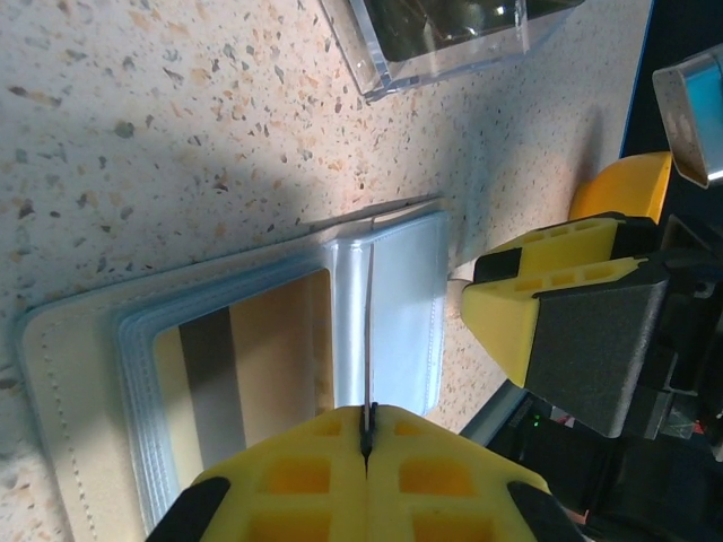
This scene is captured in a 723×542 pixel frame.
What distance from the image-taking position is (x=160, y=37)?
87 millimetres

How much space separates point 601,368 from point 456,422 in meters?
0.145

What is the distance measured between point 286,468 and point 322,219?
8.1 centimetres

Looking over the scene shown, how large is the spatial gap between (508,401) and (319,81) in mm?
315

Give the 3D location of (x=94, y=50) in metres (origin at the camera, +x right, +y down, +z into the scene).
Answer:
(-0.048, -0.040, 0.078)

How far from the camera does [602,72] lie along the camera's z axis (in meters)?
0.357

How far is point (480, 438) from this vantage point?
12.58 inches

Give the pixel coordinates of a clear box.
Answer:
[453,57]

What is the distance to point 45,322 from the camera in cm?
8.2

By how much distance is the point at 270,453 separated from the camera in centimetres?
7.0

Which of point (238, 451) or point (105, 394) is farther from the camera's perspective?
point (238, 451)

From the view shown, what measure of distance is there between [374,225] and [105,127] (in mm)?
91

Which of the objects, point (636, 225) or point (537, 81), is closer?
point (636, 225)

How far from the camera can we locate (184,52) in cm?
9.1

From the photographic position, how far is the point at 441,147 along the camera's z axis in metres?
0.182

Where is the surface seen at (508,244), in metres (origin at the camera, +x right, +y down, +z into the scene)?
(0.070, -0.012, 0.208)

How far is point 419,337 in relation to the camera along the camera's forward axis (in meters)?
0.183

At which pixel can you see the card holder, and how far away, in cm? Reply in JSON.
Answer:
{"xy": [397, 316], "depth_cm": 16.6}
